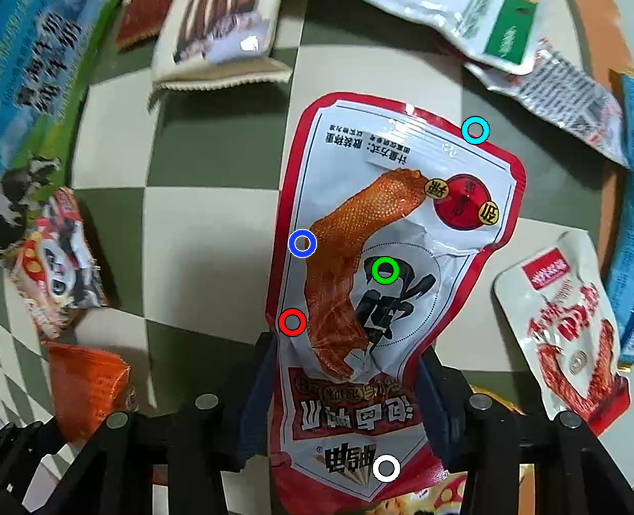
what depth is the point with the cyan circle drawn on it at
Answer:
116 millimetres.
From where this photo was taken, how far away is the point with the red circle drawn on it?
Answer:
104 millimetres.
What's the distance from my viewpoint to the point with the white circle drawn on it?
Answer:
106 millimetres.
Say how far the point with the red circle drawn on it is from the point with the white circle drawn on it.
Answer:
73 millimetres.
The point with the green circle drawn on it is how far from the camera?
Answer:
92 millimetres.
